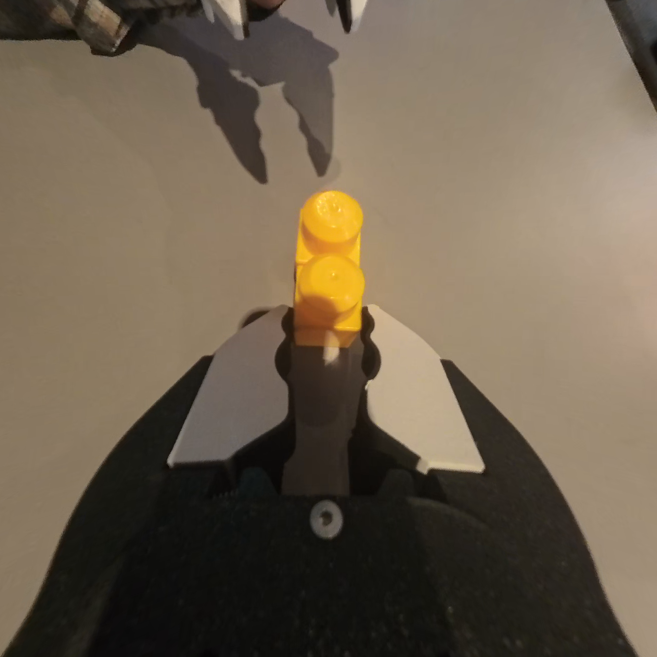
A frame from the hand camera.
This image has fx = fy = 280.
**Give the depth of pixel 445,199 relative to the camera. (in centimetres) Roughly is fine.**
It's about 20 cm away.

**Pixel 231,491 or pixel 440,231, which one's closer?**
It looks like pixel 231,491 is nearer.

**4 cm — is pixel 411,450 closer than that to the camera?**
no

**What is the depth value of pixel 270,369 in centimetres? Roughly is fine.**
Estimated at 9 cm.

